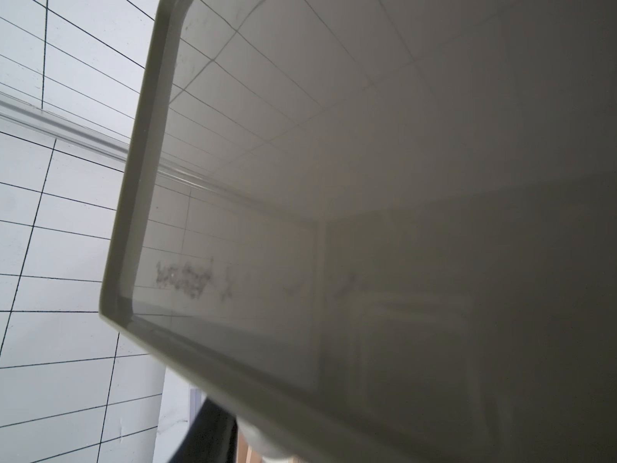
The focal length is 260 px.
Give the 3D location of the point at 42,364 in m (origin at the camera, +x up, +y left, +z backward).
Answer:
(-0.214, 0.458, -0.393)

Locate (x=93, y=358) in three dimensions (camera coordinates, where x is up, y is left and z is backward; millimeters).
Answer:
(-227, 410, -448)

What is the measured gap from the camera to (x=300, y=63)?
7.4 centimetres

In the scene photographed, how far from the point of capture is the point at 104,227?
485 millimetres

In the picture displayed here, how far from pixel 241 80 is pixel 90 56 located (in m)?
0.427

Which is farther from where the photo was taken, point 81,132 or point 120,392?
point 120,392

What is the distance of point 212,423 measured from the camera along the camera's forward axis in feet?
0.210

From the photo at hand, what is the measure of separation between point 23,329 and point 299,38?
60.0 centimetres

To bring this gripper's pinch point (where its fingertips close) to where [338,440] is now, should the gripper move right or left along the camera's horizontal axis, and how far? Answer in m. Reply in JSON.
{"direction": "right", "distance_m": 0.019}

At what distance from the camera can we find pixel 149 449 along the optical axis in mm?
500

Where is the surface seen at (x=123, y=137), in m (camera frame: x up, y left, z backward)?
(0.173, 0.369, -0.475)

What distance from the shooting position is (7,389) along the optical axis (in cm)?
35.8

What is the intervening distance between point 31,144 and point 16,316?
0.280m

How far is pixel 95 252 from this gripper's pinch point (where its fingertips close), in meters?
0.559

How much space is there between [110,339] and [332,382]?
578mm

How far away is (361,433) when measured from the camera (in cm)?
6.6

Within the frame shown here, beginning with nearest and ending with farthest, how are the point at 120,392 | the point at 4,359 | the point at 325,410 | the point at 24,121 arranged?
1. the point at 325,410
2. the point at 4,359
3. the point at 24,121
4. the point at 120,392

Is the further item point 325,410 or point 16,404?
point 16,404

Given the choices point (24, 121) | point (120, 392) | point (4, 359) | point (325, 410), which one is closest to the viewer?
point (325, 410)

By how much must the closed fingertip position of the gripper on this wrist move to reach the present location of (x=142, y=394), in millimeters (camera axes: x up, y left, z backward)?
(-266, 337, -407)

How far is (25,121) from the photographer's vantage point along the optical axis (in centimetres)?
38.7

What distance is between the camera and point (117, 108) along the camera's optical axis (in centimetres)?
42.5

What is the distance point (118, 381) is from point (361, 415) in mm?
618

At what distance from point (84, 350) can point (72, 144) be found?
0.368m

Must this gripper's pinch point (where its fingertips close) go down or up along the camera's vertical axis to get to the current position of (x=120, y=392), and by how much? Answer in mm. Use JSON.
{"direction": "down", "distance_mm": 249}

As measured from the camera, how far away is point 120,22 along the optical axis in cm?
31.2

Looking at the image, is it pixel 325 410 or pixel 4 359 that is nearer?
pixel 325 410
